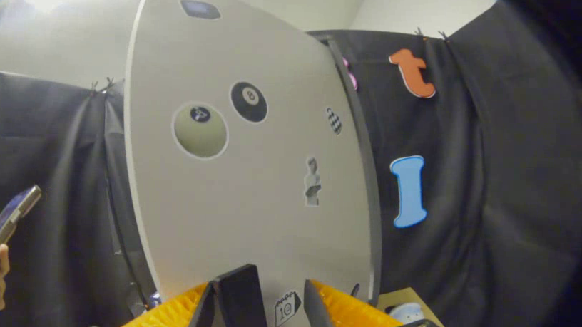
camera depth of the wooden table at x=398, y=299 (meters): 0.702
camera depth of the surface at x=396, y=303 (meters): 0.677
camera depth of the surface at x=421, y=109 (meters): 0.979
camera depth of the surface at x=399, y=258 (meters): 0.959
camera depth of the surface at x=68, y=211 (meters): 0.619
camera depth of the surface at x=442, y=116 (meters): 0.959
